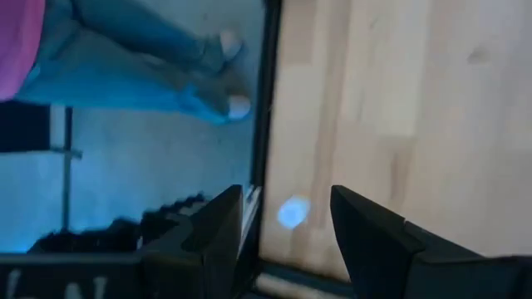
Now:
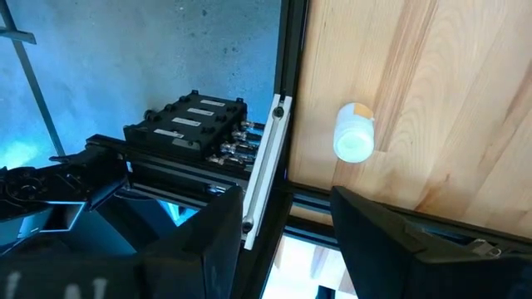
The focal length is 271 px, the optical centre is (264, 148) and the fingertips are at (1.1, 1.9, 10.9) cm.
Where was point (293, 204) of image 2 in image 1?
[260, 276]
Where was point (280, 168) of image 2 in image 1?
[250, 242]
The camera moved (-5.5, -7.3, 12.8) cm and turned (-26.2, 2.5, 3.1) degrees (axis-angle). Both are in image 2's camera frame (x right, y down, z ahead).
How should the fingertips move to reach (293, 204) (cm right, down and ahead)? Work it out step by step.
Match in image 1: (260, 276)
Lens distortion: small
With the camera's turn undone = (260, 276) rotated by (26.2, -2.5, -3.1) degrees = (252, 144)
Shift in y = 144 - 204 = -60 px
Pixels from centre = 144 - 148 = -4 px
Depth = (focal length * move down - pixels from centre * move ahead) / shift = (271 * (-7.3) - (-4) * 12.8) / (-60) = (-1978.3 - (-51.2)) / (-60) = -1927.1 / (-60) = 32.1 cm
Right of the camera = (x - centre x) * depth / focal length = (293 - 264) * 32.1 / 271 = 3.4 cm
Down from the camera = (y - centre y) * depth / focal length = (204 - 148) * 32.1 / 271 = 6.6 cm
Offset = (right, down, depth) - fingertips = (3.4, 6.6, 32.1) - (1.1, 1.9, 10.9) = (2.3, 4.7, 21.2) cm
Between the fingers? no
